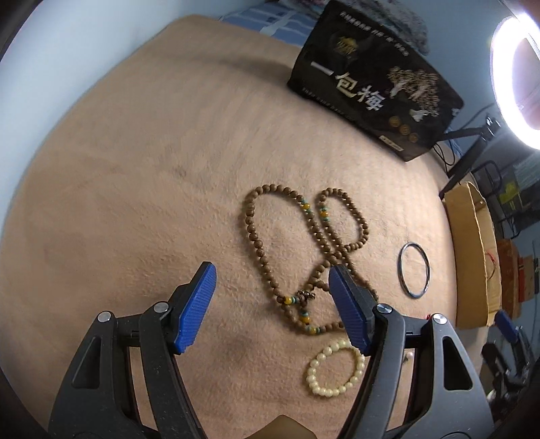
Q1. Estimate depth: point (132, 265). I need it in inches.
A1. 5 in from the camera.

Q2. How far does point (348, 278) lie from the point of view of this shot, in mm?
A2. That's 96 mm.

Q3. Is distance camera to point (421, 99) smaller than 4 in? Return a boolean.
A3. false

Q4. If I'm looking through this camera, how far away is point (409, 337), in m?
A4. Point (409, 337) sits about 0.06 m away.

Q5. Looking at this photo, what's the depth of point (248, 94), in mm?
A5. That's 219 mm.

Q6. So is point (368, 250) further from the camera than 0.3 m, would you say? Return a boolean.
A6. false

